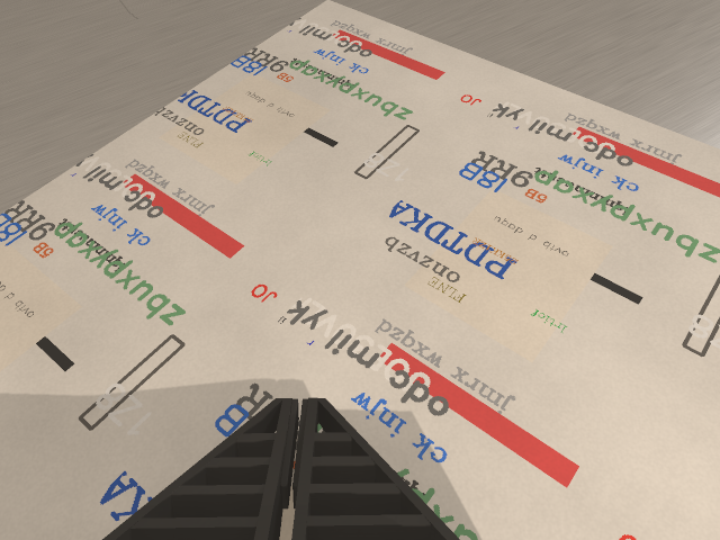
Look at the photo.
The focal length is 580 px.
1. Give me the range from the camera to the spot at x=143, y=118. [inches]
Maybe 8.1 inches.
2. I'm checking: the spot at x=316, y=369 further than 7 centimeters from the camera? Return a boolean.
true
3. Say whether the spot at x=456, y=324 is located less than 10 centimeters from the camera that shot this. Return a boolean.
false
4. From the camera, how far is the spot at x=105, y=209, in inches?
It's roughly 7.0 inches from the lens.
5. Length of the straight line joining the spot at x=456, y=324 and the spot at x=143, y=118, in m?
The distance is about 0.133 meters.
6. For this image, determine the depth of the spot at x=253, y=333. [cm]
It's 14.9 centimeters away.
